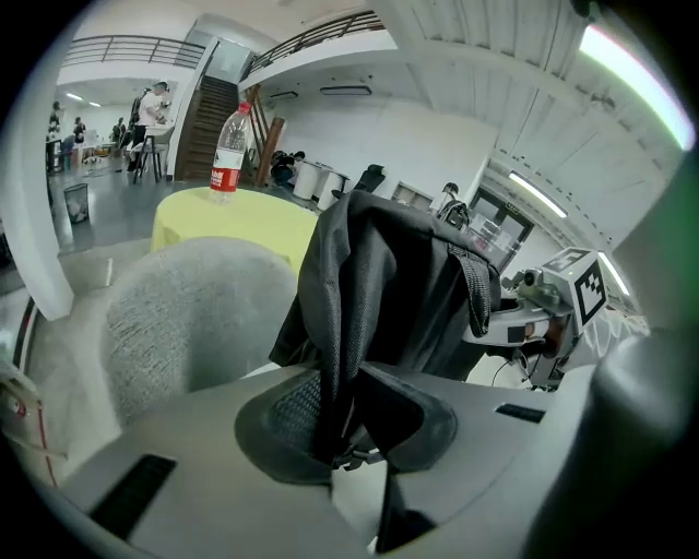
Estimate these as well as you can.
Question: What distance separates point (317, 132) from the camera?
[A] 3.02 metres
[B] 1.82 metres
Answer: A

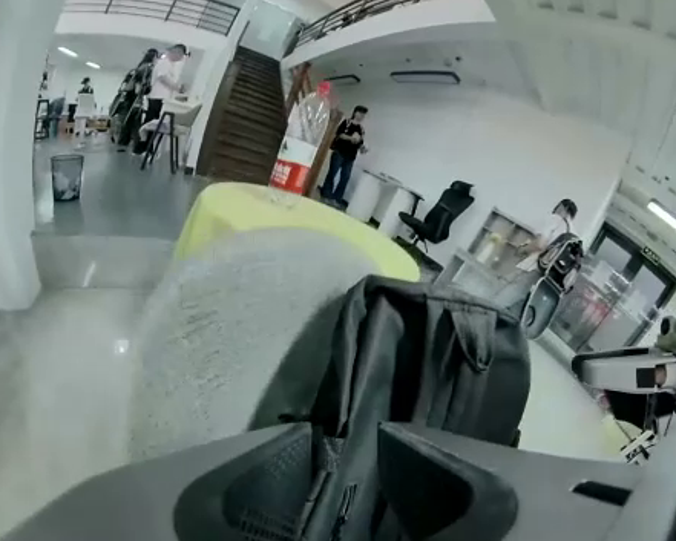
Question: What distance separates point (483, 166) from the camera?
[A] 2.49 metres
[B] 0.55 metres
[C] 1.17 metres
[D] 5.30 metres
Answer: A

